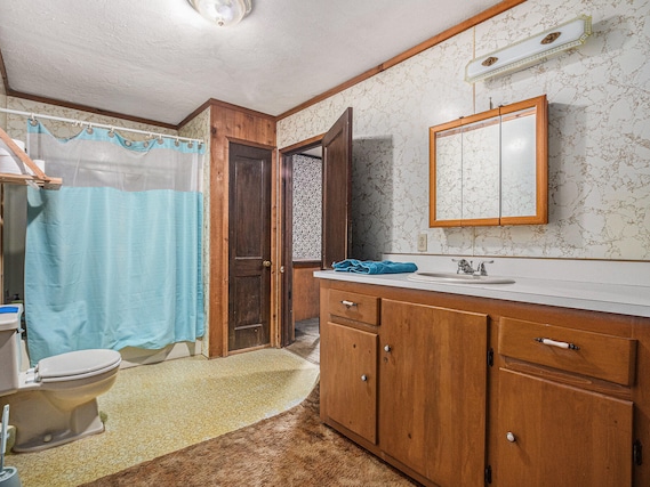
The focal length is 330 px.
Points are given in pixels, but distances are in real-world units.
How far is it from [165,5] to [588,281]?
2596mm

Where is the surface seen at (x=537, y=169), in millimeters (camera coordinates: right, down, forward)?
(1052, -368, 1665)

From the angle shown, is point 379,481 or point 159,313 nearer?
point 379,481

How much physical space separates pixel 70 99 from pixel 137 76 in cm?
97

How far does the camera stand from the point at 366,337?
173 cm

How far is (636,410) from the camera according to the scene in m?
0.95

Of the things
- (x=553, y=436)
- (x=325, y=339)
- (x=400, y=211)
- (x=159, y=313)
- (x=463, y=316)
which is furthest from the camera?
(x=159, y=313)

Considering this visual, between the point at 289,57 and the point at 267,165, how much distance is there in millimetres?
1318

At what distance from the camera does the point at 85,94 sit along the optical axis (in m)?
2.95

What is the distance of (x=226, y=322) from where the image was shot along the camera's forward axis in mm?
3276

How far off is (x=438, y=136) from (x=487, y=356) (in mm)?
1377

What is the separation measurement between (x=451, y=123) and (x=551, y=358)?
4.66ft

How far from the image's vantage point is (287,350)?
3479 millimetres

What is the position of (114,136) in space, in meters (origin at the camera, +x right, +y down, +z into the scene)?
(-1.78, -0.91, 2.79)

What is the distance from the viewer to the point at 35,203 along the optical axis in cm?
249

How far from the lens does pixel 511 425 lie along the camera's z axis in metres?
1.18

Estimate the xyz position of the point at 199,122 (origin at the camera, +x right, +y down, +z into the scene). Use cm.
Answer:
(-128, -123, 337)

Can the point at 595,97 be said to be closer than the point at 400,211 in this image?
Yes

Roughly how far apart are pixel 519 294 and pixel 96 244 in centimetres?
301

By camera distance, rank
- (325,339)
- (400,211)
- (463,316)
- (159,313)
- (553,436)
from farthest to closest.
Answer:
1. (159,313)
2. (400,211)
3. (325,339)
4. (463,316)
5. (553,436)

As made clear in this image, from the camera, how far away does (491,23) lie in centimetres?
189

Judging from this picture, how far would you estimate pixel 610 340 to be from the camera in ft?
3.25

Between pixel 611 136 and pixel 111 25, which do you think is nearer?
pixel 611 136
